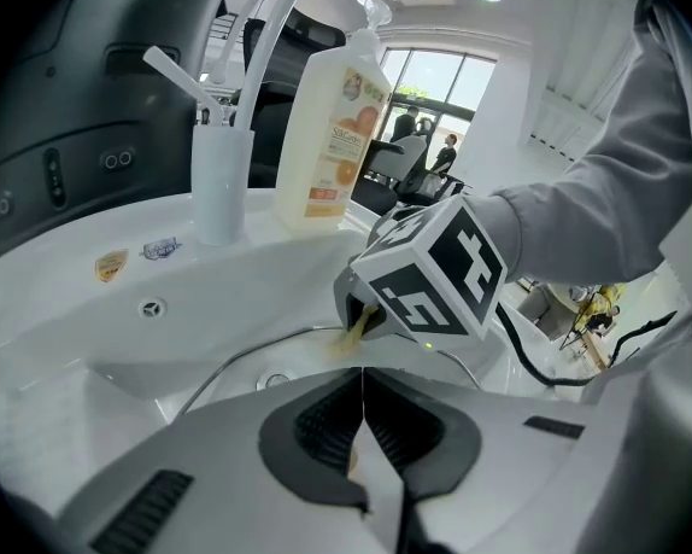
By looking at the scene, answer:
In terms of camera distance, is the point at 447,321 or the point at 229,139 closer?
the point at 447,321

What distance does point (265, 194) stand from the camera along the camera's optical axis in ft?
0.813

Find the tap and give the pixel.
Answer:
(267,47)

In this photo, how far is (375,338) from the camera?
22.3 cm

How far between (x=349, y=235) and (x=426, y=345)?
212mm

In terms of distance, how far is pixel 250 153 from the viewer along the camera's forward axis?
0.459 ft

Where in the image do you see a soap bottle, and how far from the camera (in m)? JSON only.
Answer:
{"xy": [338, 143], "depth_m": 0.180}

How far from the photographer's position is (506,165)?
8.670ft

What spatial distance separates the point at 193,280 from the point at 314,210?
159 mm

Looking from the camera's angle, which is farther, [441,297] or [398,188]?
[398,188]

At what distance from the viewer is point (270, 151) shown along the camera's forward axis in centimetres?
64.5

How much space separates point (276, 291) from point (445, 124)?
18.059ft

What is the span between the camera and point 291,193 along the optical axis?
21.1cm

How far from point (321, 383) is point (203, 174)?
0.189 m

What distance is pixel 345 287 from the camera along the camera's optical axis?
19.7 cm

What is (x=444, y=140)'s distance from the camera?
138.50 inches

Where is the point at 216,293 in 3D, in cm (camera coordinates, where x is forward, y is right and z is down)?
(17.5, -14.0, 1.8)

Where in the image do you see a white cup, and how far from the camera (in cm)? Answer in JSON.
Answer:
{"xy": [218, 179], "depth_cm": 13.3}

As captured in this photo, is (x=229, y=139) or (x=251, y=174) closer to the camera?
(x=229, y=139)

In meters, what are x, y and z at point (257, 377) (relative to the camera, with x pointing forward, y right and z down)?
(0.223, -0.125, 0.139)
